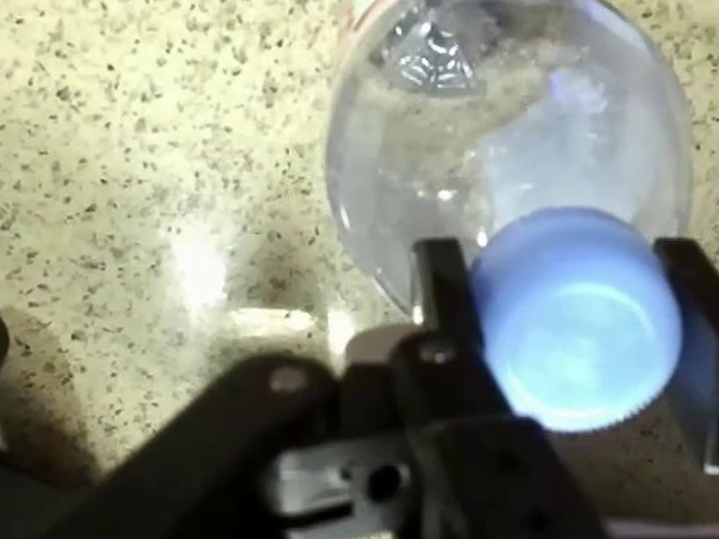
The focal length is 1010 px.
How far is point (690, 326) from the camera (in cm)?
15.6
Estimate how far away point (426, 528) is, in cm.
10.3
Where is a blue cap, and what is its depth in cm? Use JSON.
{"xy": [580, 320], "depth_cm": 14.7}
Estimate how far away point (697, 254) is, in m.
0.16
